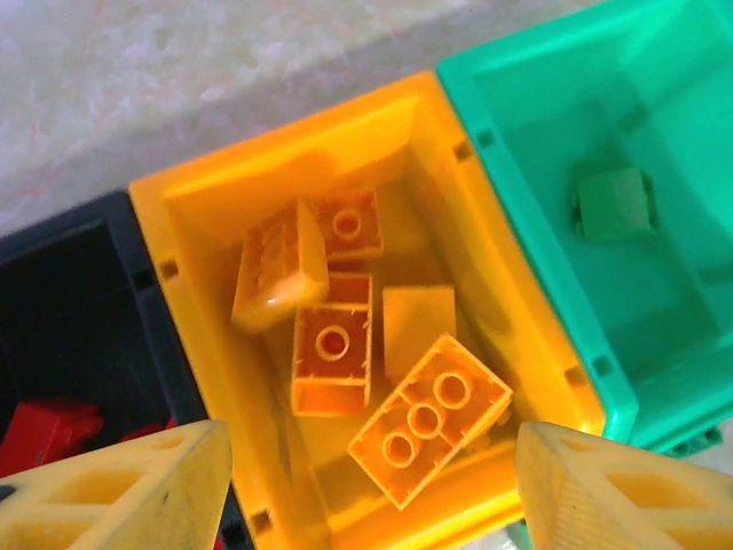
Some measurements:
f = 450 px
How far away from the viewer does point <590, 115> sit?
247 mm

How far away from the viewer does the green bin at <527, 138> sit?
244 mm

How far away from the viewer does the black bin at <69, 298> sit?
212 mm

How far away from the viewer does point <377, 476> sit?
174 mm

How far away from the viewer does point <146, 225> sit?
157 mm

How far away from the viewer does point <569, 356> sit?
153 mm

